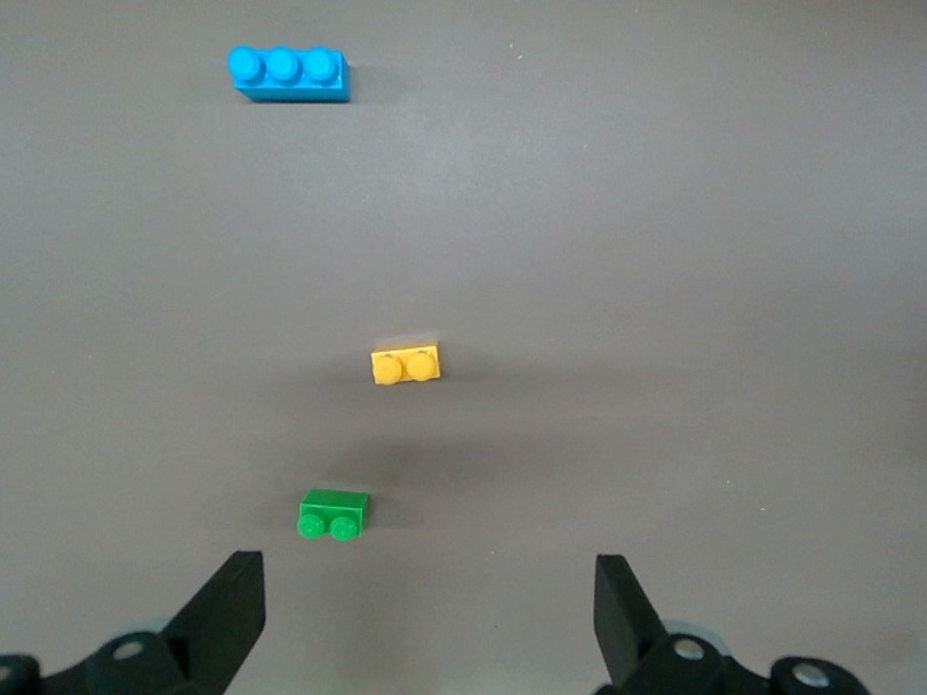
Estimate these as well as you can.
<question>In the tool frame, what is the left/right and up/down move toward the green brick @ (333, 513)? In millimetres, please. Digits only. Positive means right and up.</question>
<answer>(-124, -131)</answer>
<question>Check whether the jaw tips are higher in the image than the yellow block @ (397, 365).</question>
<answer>nope</answer>
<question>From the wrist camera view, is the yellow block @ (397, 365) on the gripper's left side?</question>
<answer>yep</answer>
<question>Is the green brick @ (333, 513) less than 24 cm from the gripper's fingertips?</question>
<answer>nope</answer>
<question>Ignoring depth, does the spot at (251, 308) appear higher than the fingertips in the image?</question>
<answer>yep</answer>
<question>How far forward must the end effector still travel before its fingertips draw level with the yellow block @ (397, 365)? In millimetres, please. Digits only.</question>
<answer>367</answer>
